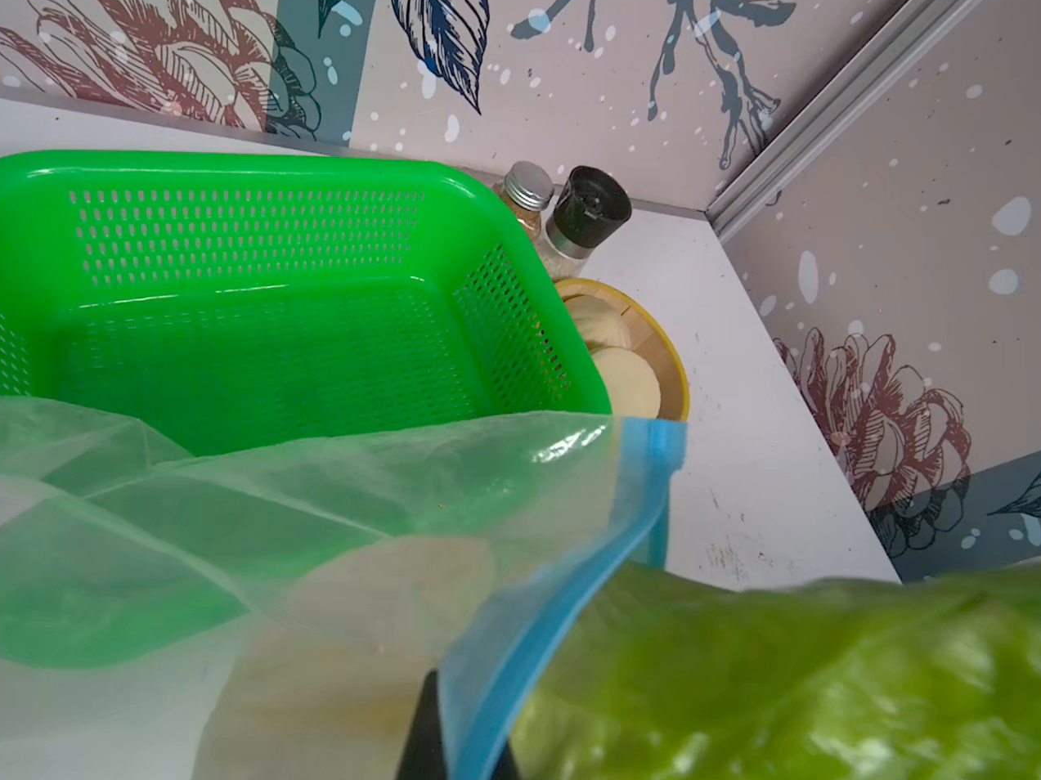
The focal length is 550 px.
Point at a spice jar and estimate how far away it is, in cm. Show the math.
Location: (594, 205)
Endpoints: (555, 203), (599, 244)
Size in pixels = √((599 − 555)² + (244 − 203)²) = 60 px
Actual size ≈ 5.0 cm
Distance from the camera = focal length × actual size / size in pixels = 550 × 5.0 / 60 = 45.8 cm
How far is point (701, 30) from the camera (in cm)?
62.0
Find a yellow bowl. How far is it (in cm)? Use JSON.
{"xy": [676, 385], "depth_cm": 49.8}
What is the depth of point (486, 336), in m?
0.473
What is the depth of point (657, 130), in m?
0.717
